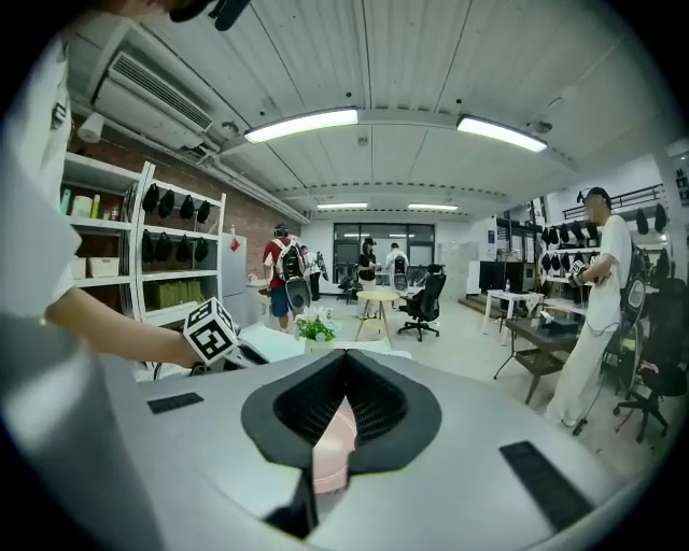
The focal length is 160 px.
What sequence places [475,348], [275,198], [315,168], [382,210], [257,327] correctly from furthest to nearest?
[382,210]
[275,198]
[315,168]
[475,348]
[257,327]

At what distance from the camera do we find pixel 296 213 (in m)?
4.247

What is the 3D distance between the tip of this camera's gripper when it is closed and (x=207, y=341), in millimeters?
237

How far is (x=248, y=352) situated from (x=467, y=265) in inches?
222.33

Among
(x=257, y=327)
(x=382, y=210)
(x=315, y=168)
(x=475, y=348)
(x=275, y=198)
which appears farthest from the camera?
(x=382, y=210)

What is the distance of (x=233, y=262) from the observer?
2.001 meters

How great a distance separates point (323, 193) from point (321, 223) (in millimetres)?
1419

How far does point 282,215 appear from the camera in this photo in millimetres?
4378

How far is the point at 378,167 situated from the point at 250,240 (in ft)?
9.592

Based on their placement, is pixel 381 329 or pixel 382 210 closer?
pixel 381 329

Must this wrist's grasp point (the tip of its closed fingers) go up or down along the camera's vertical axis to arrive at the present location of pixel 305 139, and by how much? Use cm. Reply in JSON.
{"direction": "up", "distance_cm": 190.9}

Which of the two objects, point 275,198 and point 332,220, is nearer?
point 275,198

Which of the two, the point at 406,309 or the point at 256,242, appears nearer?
the point at 406,309

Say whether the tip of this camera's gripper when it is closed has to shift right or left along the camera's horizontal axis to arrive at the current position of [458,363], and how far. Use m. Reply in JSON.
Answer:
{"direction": "right", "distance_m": 1.371}

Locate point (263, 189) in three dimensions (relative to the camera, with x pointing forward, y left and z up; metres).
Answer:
(2.800, 1.618, 1.545)

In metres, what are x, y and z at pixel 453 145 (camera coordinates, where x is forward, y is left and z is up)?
(1.752, -1.545, 1.773)

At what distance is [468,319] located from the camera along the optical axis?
2990 mm

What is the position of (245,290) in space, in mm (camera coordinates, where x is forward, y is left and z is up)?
(2376, 1614, -338)

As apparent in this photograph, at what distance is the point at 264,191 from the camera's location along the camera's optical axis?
2.836 metres

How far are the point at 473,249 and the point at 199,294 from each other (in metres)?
6.387

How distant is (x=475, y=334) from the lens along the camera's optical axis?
226.9 centimetres

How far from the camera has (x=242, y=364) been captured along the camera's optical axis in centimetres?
23.7

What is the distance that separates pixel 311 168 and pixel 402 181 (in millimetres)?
1846

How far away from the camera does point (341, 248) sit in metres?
4.814

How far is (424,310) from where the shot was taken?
2.210 metres

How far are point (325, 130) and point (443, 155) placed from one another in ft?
5.944

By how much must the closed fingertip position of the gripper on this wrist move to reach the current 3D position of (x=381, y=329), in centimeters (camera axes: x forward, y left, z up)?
(250.5, -60.2, -97.0)
